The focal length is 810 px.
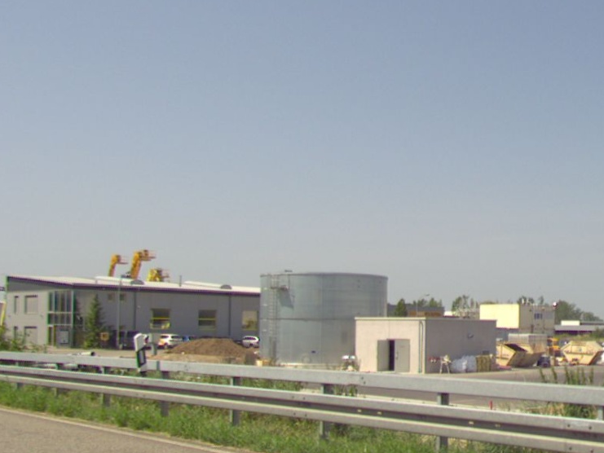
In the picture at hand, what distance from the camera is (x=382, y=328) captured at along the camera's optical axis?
60055mm

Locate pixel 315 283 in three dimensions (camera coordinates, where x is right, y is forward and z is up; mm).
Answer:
(1259, 65675, -4503)

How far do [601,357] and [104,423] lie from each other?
6677 centimetres

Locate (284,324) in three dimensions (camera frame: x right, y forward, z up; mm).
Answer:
(-1115, 66032, -7641)

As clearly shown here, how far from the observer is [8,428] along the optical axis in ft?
41.4

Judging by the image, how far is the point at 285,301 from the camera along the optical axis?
66622mm

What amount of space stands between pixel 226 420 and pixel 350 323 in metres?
53.7

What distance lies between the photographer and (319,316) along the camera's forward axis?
214ft

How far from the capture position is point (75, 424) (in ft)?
41.8

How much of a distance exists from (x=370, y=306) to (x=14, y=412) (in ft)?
174

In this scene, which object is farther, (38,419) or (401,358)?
(401,358)

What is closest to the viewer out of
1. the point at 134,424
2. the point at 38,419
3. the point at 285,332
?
the point at 134,424

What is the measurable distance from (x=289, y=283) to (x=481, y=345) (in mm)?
16126

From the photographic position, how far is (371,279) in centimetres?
6713

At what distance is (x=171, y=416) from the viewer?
13.3m

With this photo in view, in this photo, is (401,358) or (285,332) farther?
(285,332)

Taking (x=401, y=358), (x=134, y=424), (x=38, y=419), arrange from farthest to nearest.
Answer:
(x=401, y=358), (x=38, y=419), (x=134, y=424)

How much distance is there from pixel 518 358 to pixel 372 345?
13297 mm

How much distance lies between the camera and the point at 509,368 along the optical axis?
6513cm

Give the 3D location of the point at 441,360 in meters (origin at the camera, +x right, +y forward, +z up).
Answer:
(10.08, 57.79, -9.42)

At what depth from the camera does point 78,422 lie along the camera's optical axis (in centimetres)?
1320

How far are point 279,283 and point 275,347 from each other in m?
5.08

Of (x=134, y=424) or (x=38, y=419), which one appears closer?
(x=134, y=424)
